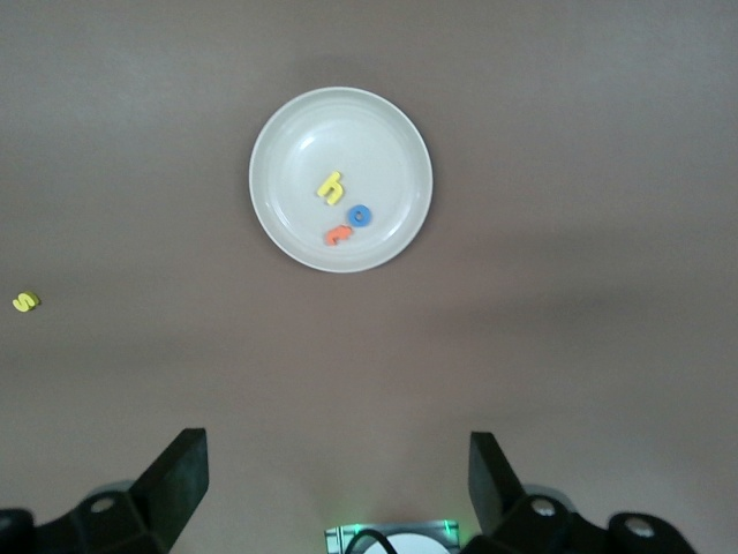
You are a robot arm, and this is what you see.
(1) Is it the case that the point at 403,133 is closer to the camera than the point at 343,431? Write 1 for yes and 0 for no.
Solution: 1
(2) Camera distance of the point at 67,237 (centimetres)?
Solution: 52.2
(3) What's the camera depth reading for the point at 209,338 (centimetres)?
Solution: 56.3
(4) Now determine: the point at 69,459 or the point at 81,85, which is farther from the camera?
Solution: point at 69,459
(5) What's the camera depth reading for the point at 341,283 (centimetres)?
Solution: 54.4
